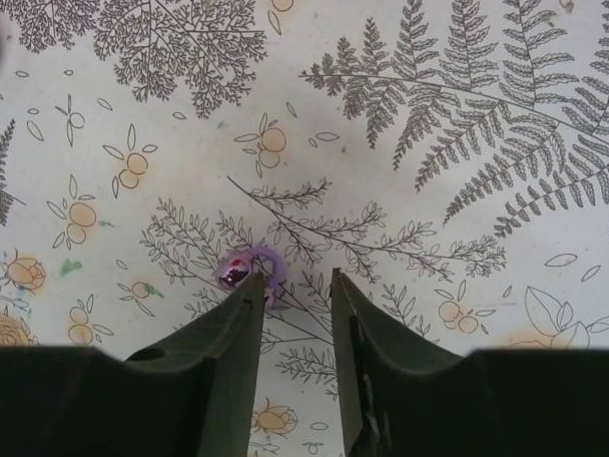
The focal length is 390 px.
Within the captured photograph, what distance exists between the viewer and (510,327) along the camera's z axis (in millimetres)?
171

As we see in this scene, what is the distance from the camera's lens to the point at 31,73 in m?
0.165

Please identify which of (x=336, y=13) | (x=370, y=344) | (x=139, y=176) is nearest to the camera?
(x=370, y=344)

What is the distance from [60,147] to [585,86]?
21.5 cm

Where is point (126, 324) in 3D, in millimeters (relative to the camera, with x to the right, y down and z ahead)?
(-86, 46, 188)

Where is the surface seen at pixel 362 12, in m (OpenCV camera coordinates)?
(0.022, -0.082, 0.149)

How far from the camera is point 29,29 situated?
0.529ft

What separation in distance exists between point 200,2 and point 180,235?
9.5 centimetres

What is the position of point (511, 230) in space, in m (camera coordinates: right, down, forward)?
(0.085, 0.001, 0.162)

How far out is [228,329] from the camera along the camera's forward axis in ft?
0.296

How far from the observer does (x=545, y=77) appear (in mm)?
148

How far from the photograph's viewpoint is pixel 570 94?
0.487ft

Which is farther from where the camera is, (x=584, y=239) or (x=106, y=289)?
(x=106, y=289)

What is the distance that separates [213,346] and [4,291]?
0.171m

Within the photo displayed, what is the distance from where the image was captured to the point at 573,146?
15.2 centimetres

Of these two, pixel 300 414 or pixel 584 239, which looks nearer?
pixel 584 239

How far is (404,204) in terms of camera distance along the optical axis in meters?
0.163

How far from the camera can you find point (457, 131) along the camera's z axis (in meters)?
0.155

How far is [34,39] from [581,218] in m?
0.237

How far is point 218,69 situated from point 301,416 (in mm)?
162

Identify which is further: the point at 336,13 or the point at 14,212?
the point at 14,212

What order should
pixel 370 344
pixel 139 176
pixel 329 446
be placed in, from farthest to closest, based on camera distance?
pixel 329 446, pixel 139 176, pixel 370 344
